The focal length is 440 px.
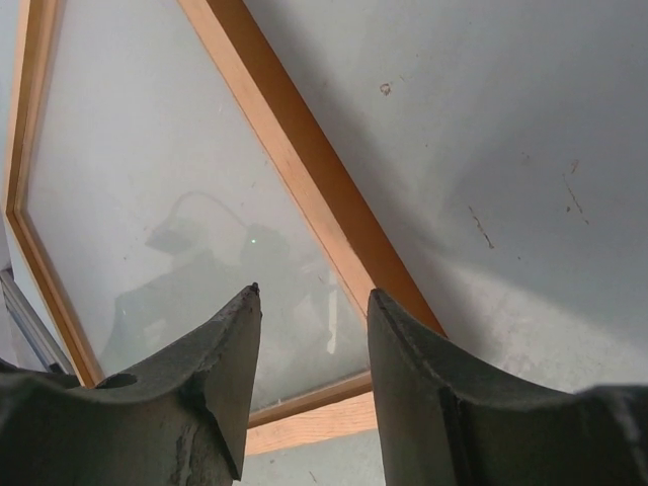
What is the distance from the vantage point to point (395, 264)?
16.3 centimetres

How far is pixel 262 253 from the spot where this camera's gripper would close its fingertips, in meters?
0.077

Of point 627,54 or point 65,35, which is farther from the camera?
point 65,35

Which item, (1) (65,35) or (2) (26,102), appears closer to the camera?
(1) (65,35)

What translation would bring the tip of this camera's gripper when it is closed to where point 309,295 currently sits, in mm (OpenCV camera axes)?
(-3, 7, 56)

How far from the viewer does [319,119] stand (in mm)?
172

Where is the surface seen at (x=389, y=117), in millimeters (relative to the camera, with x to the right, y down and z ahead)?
(23, -43, 152)

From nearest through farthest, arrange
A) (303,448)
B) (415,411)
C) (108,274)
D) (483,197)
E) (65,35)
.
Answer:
(415,411)
(483,197)
(303,448)
(65,35)
(108,274)

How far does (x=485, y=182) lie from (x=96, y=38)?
263 millimetres

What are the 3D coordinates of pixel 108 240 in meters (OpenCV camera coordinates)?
(-0.174, -0.002, 0.348)

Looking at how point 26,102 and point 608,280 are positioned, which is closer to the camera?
point 608,280

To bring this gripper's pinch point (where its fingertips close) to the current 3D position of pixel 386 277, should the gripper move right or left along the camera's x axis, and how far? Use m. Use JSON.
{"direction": "right", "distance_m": 0.026}

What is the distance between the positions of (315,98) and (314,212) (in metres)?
0.045

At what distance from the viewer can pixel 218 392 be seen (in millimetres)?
79

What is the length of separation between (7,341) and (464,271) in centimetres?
89.1

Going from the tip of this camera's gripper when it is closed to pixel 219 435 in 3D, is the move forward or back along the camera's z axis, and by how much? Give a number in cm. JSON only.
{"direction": "back", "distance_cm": 7.0}

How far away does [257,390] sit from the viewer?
0.850 feet

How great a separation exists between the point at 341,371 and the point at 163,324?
174 millimetres

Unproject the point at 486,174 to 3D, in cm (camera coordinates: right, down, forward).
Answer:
(5.0, -2.1, 13.5)

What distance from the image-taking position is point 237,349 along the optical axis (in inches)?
3.82

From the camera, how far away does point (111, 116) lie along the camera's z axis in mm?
287

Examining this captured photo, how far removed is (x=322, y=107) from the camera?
0.170 meters

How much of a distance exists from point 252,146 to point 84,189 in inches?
8.78

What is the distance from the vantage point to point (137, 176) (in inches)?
11.31

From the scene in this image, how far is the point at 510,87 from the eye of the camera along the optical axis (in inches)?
4.87

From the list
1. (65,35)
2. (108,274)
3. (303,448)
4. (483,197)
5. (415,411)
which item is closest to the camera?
(415,411)

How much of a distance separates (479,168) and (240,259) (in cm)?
13.9
